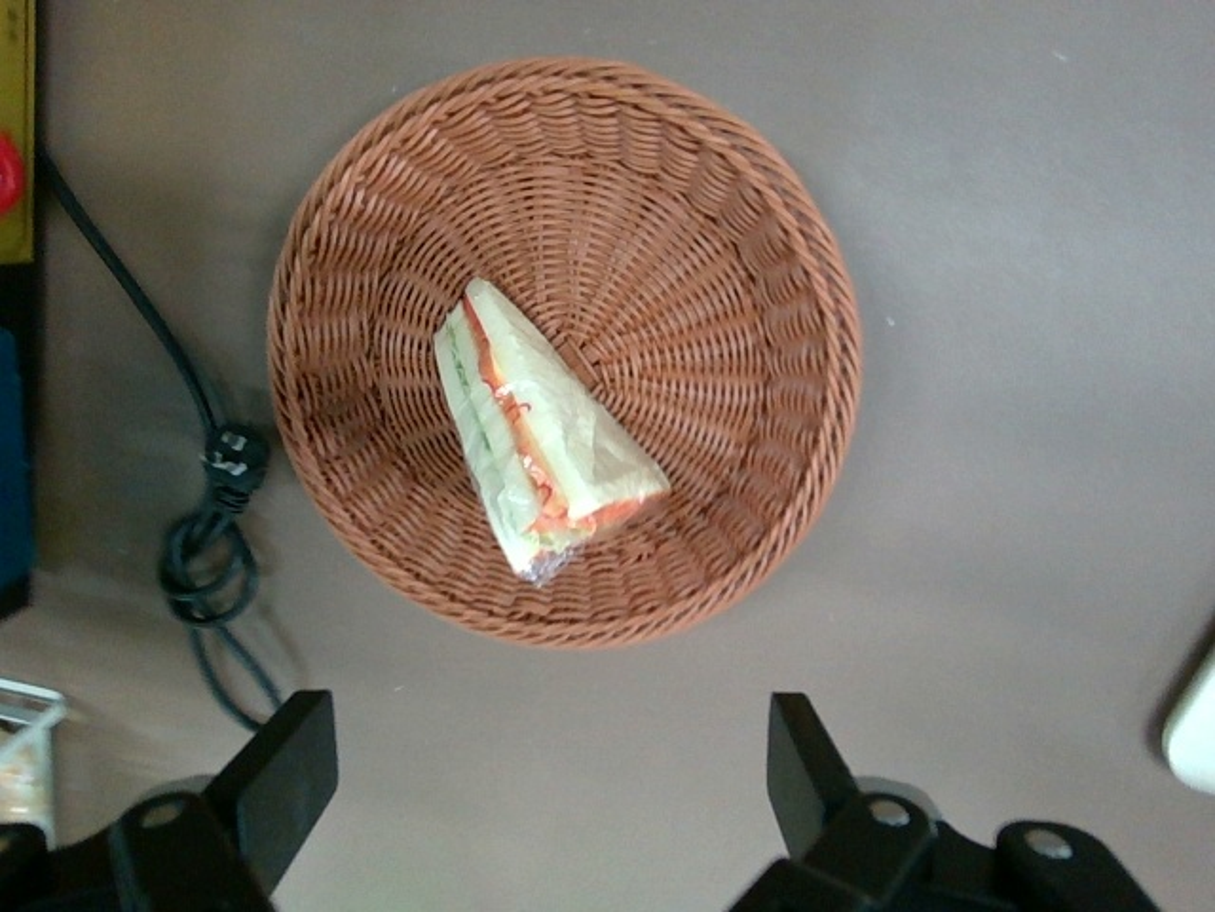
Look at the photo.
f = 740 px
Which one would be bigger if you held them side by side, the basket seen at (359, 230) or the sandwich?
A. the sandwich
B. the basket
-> B
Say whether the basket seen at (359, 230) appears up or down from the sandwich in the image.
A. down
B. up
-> B
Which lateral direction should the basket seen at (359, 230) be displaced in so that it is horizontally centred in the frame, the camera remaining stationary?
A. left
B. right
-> B
